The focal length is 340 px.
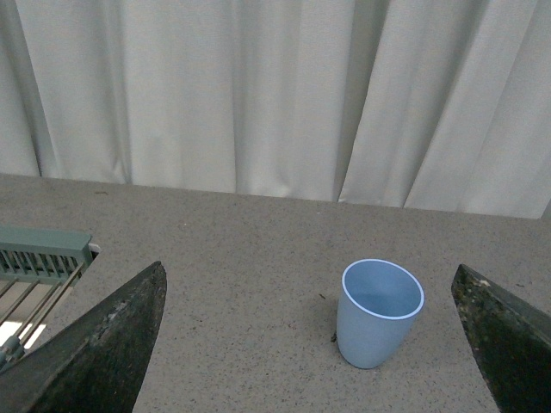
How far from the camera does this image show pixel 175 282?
18.17 inches

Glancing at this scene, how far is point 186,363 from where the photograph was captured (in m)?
0.366

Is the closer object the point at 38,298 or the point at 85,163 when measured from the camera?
the point at 38,298

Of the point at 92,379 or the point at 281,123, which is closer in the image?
the point at 92,379

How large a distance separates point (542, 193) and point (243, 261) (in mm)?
561

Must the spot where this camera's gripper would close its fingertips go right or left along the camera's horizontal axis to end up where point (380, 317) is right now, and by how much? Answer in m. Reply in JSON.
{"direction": "right", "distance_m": 0.085}

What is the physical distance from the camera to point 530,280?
20.13 inches

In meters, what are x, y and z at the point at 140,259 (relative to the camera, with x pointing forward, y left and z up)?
(0.495, 0.194, -0.069)

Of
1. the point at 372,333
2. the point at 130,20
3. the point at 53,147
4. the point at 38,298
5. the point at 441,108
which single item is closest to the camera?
the point at 372,333

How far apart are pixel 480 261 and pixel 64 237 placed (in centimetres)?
63.5

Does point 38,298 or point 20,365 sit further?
point 38,298

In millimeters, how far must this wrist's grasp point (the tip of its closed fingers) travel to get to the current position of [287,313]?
345

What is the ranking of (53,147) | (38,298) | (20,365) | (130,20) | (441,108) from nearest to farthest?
(20,365) → (38,298) → (130,20) → (441,108) → (53,147)

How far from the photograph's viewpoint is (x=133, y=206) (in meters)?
0.604

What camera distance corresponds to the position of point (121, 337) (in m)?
0.075

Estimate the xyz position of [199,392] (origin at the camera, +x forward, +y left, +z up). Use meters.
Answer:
(0.341, 0.076, -0.181)

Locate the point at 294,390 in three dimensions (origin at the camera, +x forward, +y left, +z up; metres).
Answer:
(0.350, -0.020, -0.183)

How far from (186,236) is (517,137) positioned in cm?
57.2

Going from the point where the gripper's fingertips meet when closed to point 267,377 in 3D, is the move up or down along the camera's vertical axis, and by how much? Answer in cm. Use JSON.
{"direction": "down", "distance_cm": 15.3}

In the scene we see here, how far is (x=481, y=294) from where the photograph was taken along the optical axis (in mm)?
86

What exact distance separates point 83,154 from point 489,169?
0.749 m

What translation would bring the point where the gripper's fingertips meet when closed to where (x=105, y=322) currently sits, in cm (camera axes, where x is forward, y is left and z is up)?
(-3.0, 4.5, -0.2)

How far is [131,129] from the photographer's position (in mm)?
613

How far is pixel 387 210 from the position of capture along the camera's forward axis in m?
0.644

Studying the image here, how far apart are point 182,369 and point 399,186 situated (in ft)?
1.597

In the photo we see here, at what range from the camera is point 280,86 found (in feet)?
1.840

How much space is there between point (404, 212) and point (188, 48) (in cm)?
46.8
